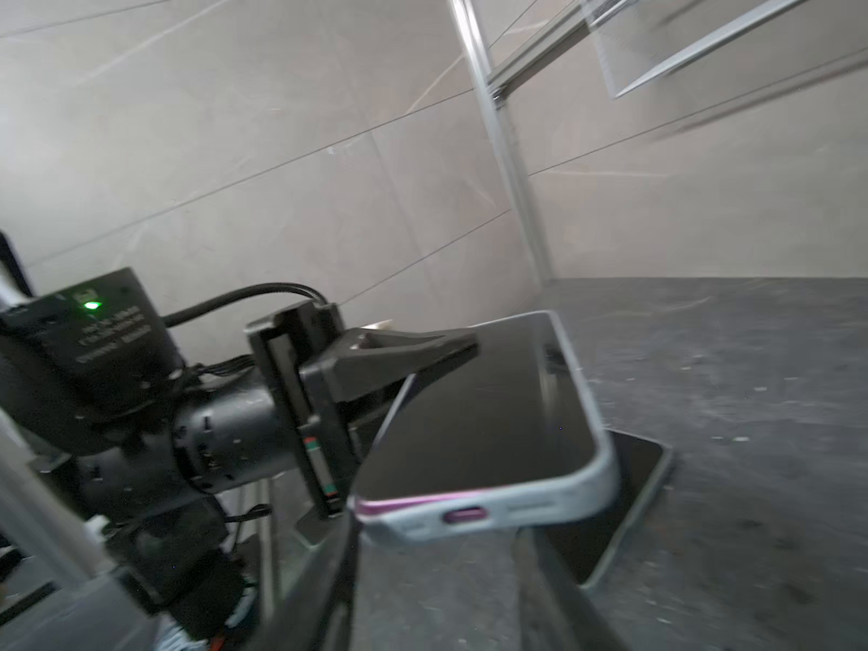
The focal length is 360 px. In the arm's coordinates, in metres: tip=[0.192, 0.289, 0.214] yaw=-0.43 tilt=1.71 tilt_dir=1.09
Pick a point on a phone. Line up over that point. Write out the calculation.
Phone: pixel (492, 451)
Spot straight below the gripper: (432, 534)
Error right in the picture ≈ 0.021 m
Error up in the picture ≈ 0.014 m
Picture right, in the arm's axes = (cos(yaw), sin(yaw)) = (cos(-0.43), sin(-0.43)) = (0.909, -0.417)
Picture up, in the arm's axes = (-sin(yaw), cos(yaw)) = (0.417, 0.909)
Move = error right · picture right + error up · picture up = 0.021 · (0.909, -0.417) + 0.014 · (0.417, 0.909) = (0.025, 0.004) m
New position = tip + move = (0.192, 0.289) + (0.025, 0.004) = (0.217, 0.293) m
Length of the move = √(0.025² + 0.004²) = 0.025 m
Lined up to begin with (within 0.02 m)? 0.025 ≥ 0.02, so no
